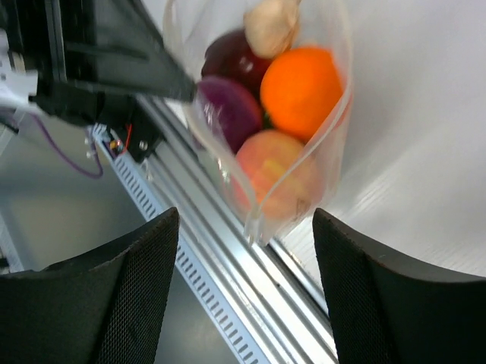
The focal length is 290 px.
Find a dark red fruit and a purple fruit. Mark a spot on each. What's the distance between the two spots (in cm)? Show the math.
Dark red fruit: pixel (231, 60), depth ≈ 26.8 cm
Purple fruit: pixel (237, 109), depth ≈ 24.4 cm
Difference across the image ≈ 5.2 cm
Depth difference = 26.8 − 24.4 = 2.4 cm
Distance = √(difference across the image² + depth difference²) = √(5.2² + 2.4²) = 5.7 cm
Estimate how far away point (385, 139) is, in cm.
34.3
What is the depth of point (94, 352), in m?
0.070
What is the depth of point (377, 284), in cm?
7.5
